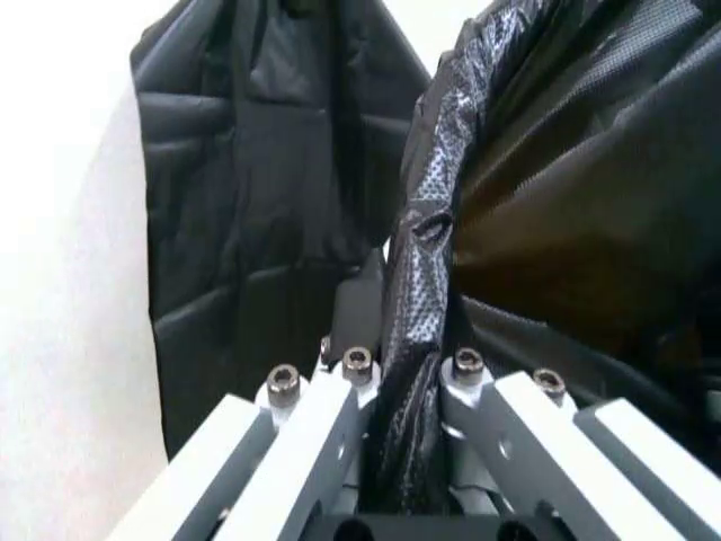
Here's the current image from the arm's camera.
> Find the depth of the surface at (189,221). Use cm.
I'd estimate 28.1 cm.
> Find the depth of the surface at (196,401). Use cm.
I'd estimate 31.4 cm.
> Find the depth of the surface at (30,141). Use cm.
I'd estimate 26.9 cm.
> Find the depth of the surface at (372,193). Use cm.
I'd estimate 36.0 cm.
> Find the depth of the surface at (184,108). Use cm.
I'd estimate 26.2 cm.
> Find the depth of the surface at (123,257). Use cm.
I'd estimate 31.3 cm.
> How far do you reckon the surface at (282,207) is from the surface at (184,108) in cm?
Around 10.2 cm, point to point.
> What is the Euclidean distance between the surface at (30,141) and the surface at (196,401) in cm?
19.5 cm
